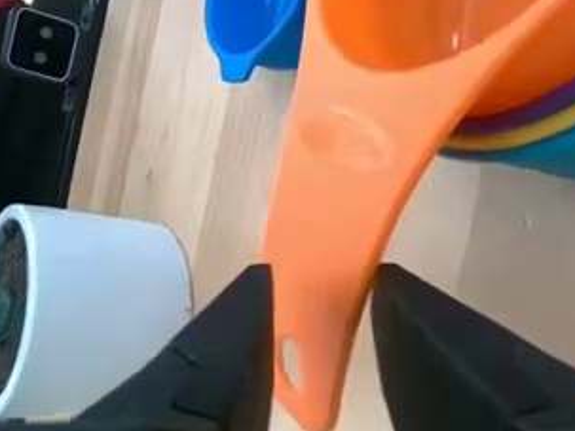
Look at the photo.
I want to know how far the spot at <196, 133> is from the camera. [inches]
12.1 in
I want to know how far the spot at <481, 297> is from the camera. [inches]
6.8 in
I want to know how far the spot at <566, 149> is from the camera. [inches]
4.3 in
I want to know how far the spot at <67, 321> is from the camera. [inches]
9.7 in
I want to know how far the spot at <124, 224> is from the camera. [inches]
11.6 in
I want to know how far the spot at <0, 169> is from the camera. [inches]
26.6 in
